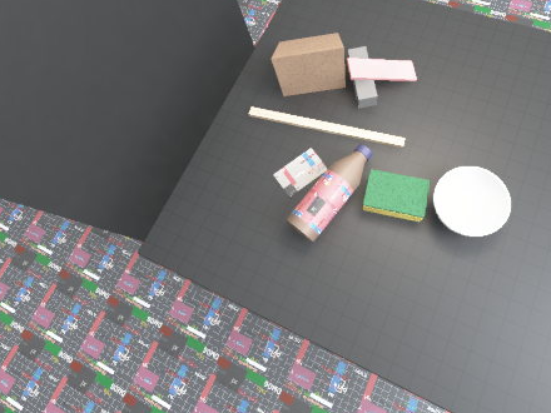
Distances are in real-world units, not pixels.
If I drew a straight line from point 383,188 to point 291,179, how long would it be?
about 0.167 m

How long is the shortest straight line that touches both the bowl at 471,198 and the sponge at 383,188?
about 0.009 m

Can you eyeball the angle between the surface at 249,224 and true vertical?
about 90 deg

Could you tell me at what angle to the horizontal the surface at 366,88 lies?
about 0 deg

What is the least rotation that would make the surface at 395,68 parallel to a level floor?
about 20 deg

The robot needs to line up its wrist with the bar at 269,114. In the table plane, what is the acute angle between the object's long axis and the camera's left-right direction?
about 18 deg

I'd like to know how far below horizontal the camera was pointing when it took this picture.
about 70 deg

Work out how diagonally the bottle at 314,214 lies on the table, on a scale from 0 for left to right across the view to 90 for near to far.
about 49 deg

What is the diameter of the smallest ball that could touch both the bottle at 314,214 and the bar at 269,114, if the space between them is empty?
about 0.030 m

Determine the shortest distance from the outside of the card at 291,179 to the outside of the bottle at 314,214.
about 0.019 m

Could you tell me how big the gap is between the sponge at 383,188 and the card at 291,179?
about 0.075 m

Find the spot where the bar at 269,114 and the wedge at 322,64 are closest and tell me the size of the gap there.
about 0.041 m

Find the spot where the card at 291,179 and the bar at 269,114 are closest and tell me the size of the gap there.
about 0.039 m

